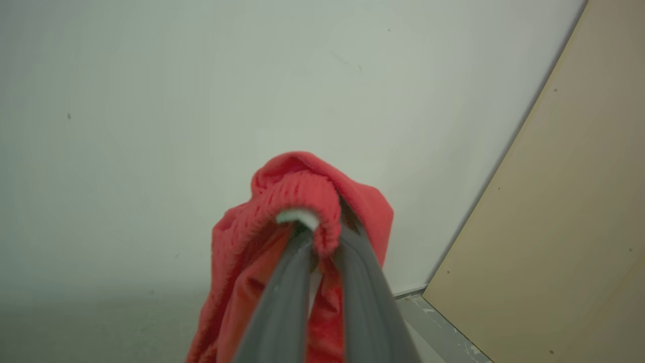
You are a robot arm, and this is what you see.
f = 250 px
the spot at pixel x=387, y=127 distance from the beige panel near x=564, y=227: 0.714 meters
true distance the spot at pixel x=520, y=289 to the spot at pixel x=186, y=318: 1.088 meters
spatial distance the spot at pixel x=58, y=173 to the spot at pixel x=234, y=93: 0.298 meters
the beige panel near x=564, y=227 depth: 0.801 meters
